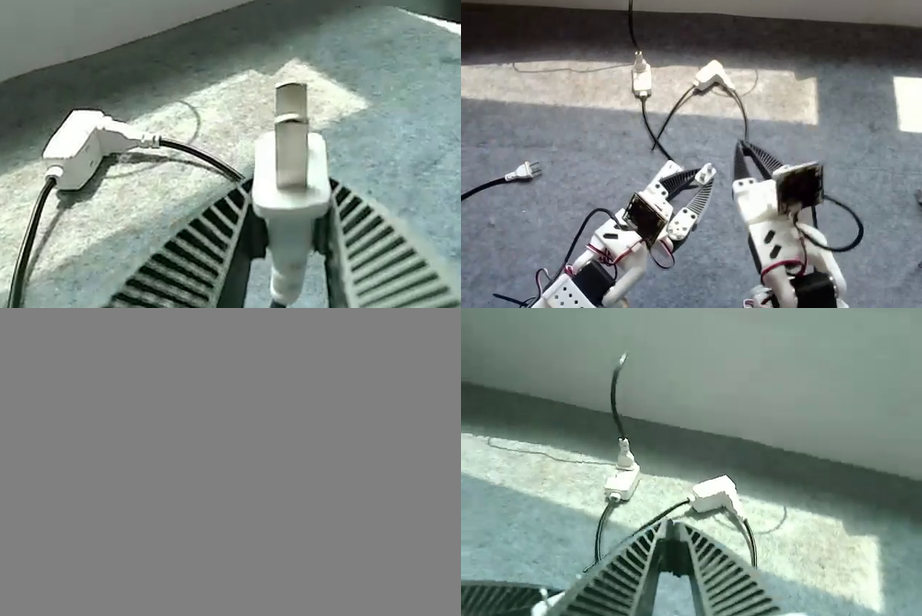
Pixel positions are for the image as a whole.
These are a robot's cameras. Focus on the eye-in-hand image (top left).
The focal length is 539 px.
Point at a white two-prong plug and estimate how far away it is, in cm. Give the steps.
Position in the image: (292, 162)
Edge pixels: (252, 193), (329, 193)
Size in pixels = 329 - 252 = 77 px
Physical size ≈ 1.7 cm
Distance = focal length × physical size / size in pixels = 539 × 1.7 / 77 = 11.9 cm
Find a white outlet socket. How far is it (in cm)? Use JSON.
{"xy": [77, 151], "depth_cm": 31.2}
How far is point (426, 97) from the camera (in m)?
0.389
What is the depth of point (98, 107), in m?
0.400
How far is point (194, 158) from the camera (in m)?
0.343
